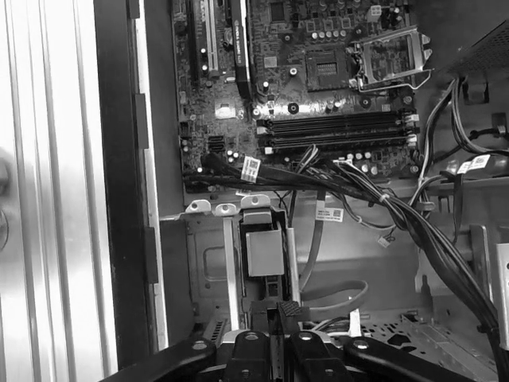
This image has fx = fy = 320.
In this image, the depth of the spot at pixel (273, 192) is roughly 11.1in.
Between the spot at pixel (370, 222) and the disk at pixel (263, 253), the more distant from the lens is the spot at pixel (370, 222).
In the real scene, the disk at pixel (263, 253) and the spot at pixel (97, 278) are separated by 9.8in, point to point.
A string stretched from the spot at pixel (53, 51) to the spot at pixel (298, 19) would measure 10.9in.
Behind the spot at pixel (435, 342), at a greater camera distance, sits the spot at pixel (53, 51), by 3.4in.
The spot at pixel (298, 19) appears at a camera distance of 12.9in.
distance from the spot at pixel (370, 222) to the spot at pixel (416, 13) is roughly 8.6in
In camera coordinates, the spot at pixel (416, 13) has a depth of 12.5in.
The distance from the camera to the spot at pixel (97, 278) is 13.8in.
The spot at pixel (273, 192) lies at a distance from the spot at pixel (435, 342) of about 7.5in.
